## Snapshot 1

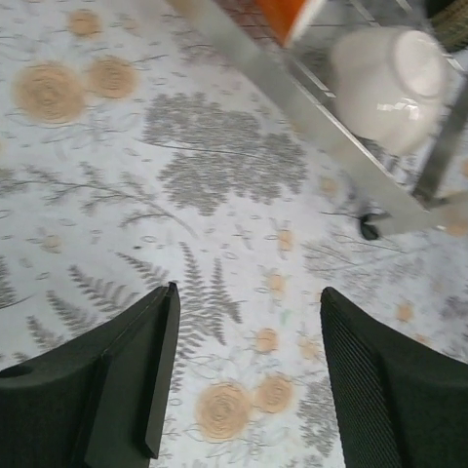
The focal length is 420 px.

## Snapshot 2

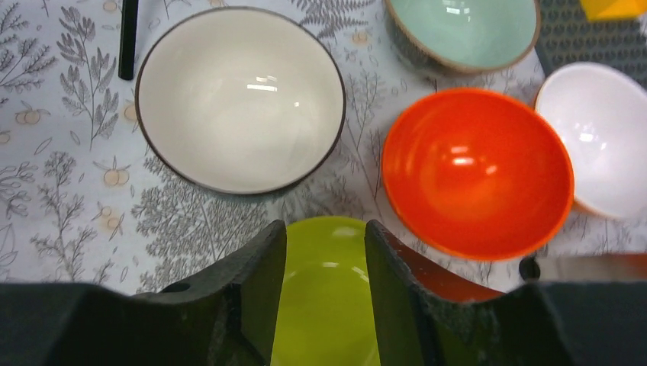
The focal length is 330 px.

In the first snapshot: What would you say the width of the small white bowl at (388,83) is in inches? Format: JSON {"result_in": 3.1}
